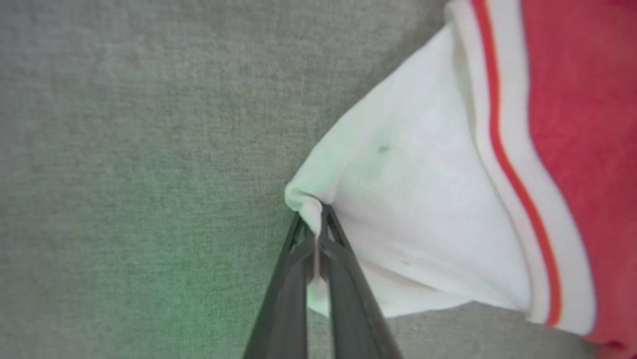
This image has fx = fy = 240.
Prompt: What's the camera depth reading for the spot at pixel (128,303)? Tell me briefly.
Response: That's 99 millimetres.

Prompt: How far is the spot at pixel (225,52) from where the picture was taken? Tell me briefly.
Response: It's roughly 82 millimetres from the lens.

Prompt: How far away does the spot at pixel (95,219) sit from the point where this was shot? Tell me briefly.
Response: The depth is 91 millimetres.

Prompt: So how far is the spot at pixel (61,198) from the spot at pixel (225,52)? Tell me briefly.
Response: I get 82 millimetres.

